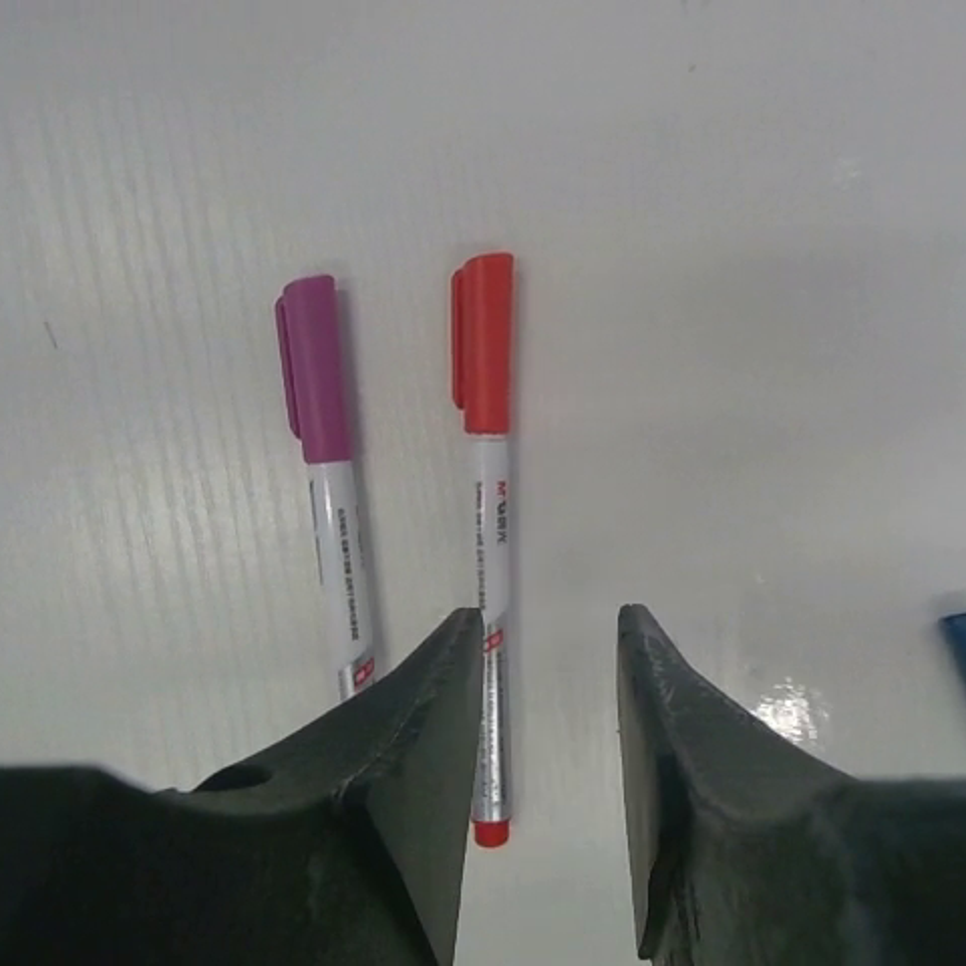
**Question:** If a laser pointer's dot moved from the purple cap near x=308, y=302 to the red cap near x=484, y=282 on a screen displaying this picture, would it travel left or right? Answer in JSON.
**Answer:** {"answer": "right"}

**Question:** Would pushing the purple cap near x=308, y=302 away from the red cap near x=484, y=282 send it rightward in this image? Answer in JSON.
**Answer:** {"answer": "no"}

